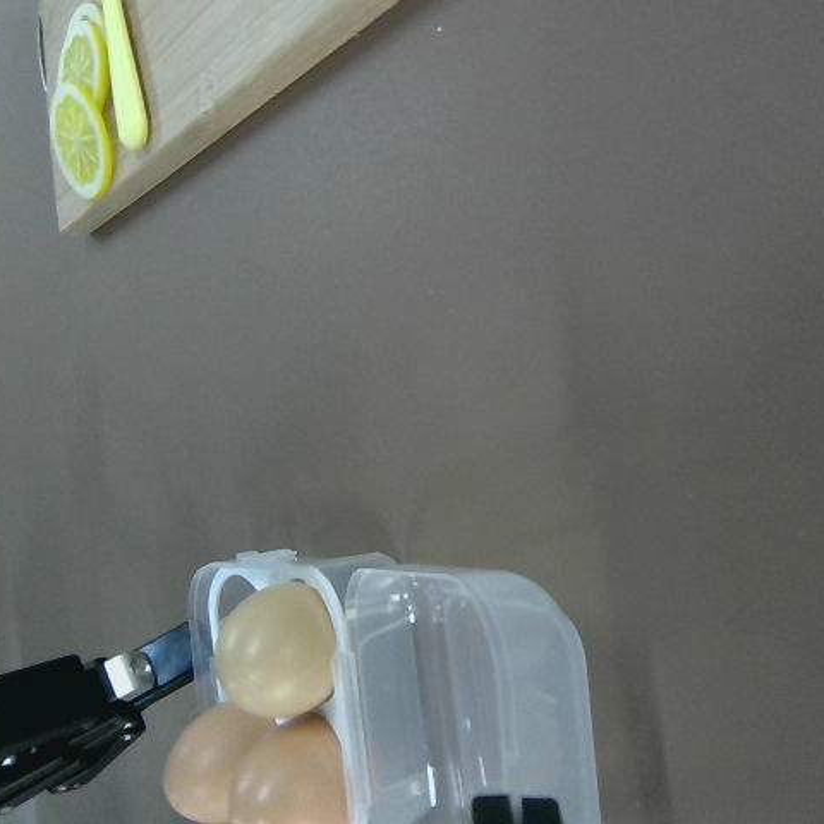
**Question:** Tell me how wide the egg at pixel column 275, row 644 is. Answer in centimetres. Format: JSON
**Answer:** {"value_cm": 3.9}

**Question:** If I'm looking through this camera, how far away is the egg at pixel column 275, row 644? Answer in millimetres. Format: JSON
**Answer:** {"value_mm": 257}

